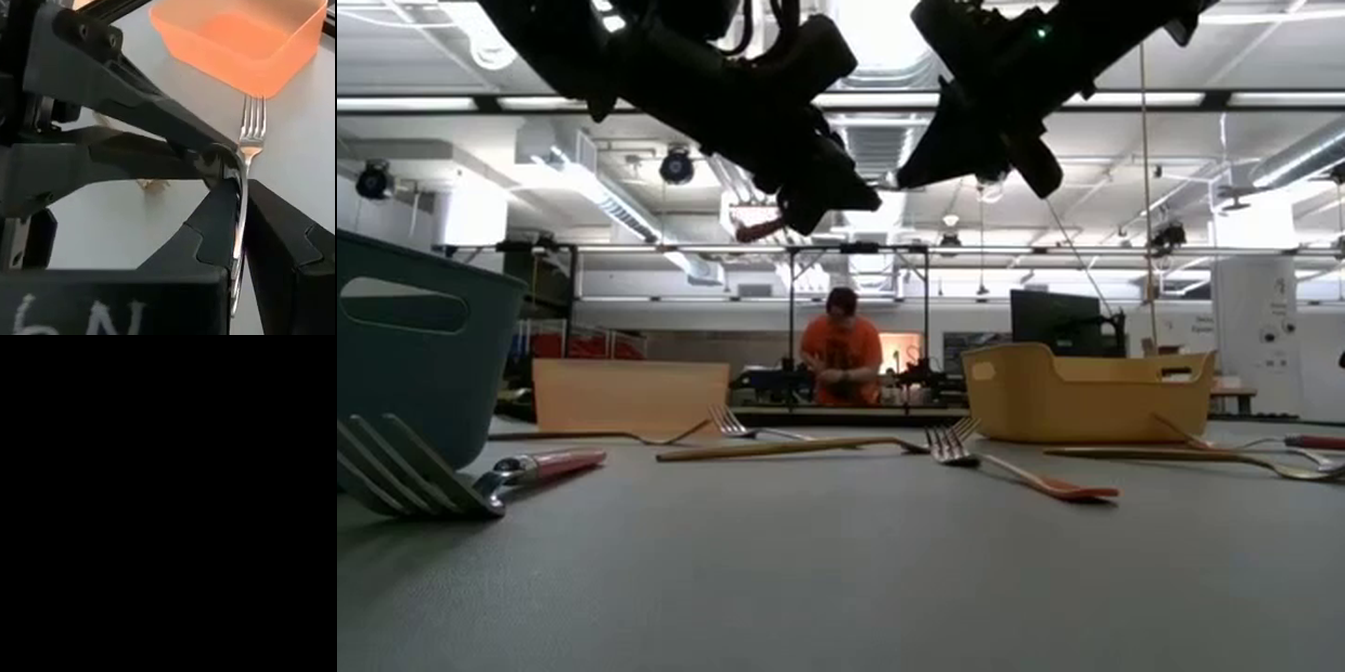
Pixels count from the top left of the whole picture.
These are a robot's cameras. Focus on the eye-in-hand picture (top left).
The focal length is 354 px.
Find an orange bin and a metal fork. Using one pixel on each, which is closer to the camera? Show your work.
Orange bin: pixel (241, 25), depth ≈ 48.3 cm
Metal fork: pixel (248, 129), depth ≈ 37.2 cm
Compare the depths: 37.2 < 48.3
Closer: metal fork
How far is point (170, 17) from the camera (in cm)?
45.2
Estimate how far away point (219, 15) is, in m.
0.502
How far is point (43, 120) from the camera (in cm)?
14.3
